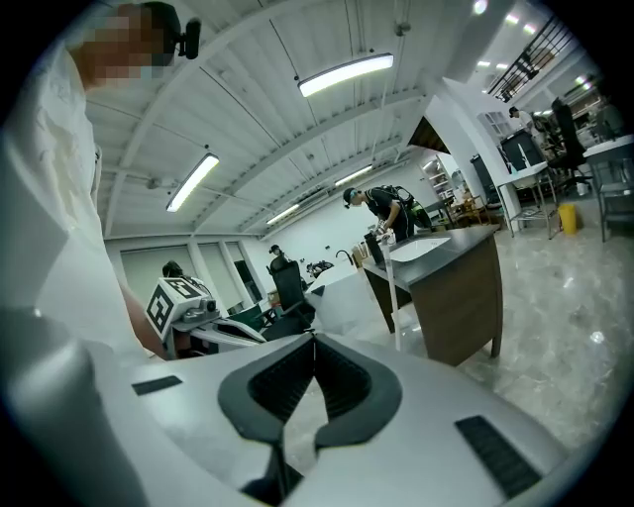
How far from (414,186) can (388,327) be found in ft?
14.353

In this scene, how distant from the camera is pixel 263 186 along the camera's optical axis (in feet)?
9.923

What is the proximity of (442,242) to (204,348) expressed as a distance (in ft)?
3.256

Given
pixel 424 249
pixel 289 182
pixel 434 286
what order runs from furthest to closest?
pixel 289 182
pixel 424 249
pixel 434 286

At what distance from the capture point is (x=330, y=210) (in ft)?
14.101

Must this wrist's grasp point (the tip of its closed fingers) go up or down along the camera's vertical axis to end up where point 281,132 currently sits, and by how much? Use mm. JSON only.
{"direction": "up", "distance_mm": 1972}

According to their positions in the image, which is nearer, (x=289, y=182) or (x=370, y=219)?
(x=289, y=182)

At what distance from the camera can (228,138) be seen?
59.35 inches

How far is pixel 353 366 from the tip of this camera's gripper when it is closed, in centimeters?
4.8

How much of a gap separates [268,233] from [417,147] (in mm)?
5339

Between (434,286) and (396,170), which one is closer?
(434,286)

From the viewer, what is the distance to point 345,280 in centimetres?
177.0

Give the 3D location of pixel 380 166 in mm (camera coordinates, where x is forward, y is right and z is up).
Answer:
(3893, 1884, 2730)

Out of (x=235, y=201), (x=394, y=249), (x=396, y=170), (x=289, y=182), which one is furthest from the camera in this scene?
(x=396, y=170)

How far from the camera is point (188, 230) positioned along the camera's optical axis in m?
2.741

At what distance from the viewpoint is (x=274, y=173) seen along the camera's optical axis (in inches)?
109.74

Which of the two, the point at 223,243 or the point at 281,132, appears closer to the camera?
the point at 281,132

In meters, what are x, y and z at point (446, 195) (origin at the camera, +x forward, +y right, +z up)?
(2.567, 2.823, 1.378)

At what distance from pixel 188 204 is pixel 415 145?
18.610 feet

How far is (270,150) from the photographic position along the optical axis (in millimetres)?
2126

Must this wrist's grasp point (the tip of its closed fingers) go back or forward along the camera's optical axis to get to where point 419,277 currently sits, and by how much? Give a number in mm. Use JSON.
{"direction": "forward", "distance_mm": 297}

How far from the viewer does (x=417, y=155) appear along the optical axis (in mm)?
3638

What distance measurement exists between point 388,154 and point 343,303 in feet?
14.113

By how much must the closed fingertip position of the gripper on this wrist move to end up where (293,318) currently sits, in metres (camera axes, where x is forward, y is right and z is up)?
(1.284, -0.226, -0.531)

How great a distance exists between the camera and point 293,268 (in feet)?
5.149

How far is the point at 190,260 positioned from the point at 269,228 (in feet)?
8.097

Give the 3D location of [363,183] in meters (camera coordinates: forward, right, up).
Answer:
(4.061, 1.333, 2.196)
